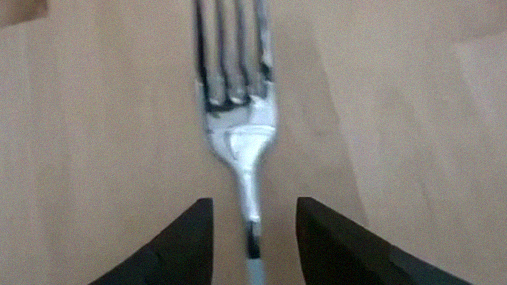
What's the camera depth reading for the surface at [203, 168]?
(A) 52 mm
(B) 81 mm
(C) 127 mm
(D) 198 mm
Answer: (C) 127 mm
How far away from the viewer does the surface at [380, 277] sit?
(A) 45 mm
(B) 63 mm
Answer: (B) 63 mm
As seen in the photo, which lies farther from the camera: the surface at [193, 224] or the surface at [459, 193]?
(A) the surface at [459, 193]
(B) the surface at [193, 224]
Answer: (A) the surface at [459, 193]
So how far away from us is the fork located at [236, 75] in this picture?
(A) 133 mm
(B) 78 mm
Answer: (A) 133 mm
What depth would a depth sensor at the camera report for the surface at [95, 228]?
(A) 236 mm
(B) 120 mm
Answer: (B) 120 mm
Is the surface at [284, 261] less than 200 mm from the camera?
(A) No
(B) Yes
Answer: (B) Yes
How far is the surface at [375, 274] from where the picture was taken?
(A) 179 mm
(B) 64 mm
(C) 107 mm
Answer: (B) 64 mm
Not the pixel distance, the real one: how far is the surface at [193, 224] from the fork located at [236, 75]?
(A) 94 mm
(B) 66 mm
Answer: (B) 66 mm
